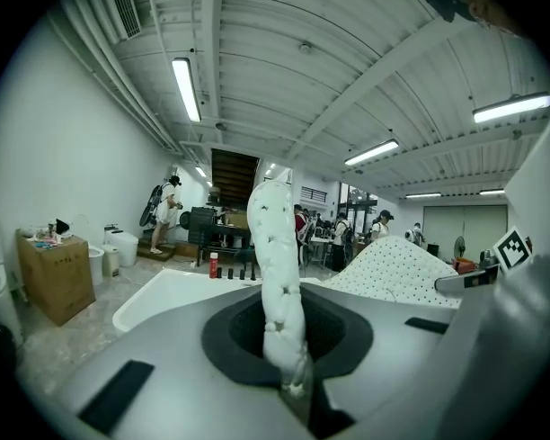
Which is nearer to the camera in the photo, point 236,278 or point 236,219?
point 236,278

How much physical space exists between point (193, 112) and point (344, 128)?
2.42 metres

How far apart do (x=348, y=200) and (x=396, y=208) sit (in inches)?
84.80

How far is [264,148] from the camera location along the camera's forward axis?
310.3 centimetres

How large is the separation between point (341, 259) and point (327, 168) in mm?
2544

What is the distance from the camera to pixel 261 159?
3.41 meters

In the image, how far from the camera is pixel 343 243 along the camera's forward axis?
10.248 feet

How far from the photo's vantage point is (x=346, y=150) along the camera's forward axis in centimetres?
255.2

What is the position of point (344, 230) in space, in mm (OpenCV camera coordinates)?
(1724, 271, 3126)

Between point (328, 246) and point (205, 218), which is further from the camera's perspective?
point (328, 246)

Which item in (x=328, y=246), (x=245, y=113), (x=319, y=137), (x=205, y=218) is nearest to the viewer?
(x=245, y=113)

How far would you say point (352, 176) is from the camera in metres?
3.76

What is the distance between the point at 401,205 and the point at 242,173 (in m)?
5.97

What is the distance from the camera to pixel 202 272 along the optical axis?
85.07 inches

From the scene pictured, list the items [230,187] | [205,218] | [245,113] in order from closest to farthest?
[245,113] < [205,218] < [230,187]

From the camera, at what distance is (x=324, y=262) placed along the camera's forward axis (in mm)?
3413

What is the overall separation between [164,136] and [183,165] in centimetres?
197.1

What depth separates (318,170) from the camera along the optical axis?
354.2 cm

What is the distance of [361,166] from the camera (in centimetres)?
305.0

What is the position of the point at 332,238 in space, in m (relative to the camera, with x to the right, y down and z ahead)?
(1.555, 0.511, 3.451)

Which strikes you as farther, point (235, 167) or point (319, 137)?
point (235, 167)

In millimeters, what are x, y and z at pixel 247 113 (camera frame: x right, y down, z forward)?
(-487, -1836, 1978)

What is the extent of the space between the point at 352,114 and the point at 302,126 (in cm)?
89.4
